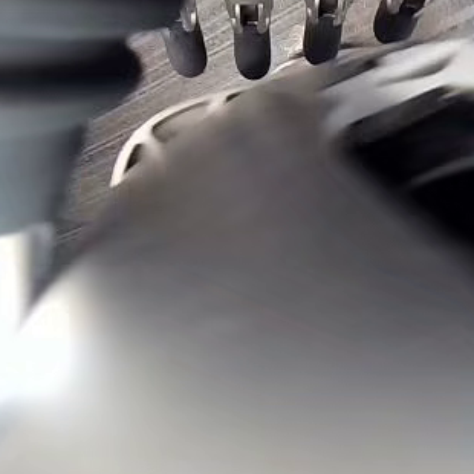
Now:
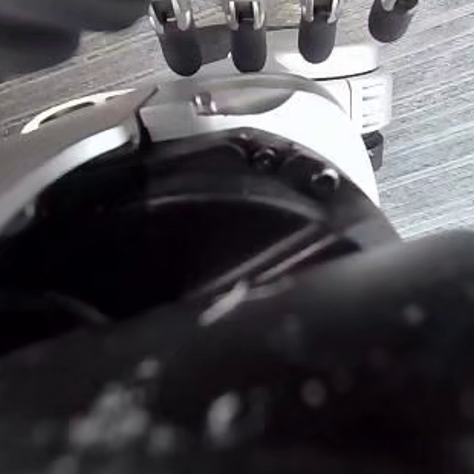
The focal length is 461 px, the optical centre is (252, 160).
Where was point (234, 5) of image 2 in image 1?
on the gripper
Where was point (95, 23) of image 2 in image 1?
on the gripper
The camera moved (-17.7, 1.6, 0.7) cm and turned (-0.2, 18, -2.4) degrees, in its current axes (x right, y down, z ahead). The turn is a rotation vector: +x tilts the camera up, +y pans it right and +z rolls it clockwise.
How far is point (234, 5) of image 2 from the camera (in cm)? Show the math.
Same point in image 1: it moves with the camera, so can't triangulate
Depth ≈ 14.5 cm
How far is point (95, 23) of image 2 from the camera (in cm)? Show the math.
Same point in image 1: it moves with the camera, so can't triangulate
Depth ≈ 6.0 cm
